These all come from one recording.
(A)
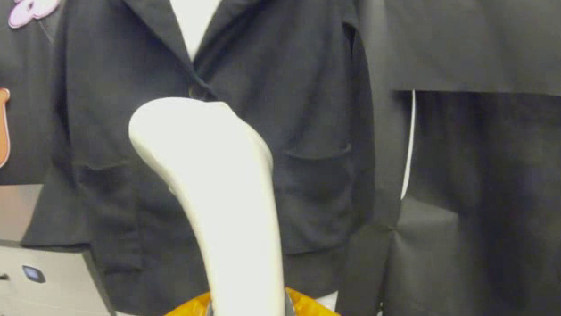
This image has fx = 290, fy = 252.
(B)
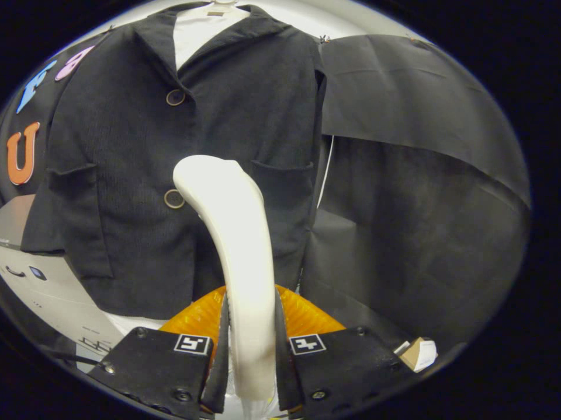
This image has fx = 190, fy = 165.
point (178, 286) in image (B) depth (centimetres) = 20
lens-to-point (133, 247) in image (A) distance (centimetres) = 30
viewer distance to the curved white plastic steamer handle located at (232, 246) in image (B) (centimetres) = 11
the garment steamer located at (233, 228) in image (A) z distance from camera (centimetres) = 11
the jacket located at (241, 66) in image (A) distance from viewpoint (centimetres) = 33
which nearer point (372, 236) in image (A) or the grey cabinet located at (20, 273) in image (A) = grey cabinet located at (20, 273) in image (A)
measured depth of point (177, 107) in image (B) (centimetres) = 15
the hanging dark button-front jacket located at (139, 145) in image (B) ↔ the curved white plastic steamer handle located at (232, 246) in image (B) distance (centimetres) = 15
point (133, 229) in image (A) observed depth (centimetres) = 30
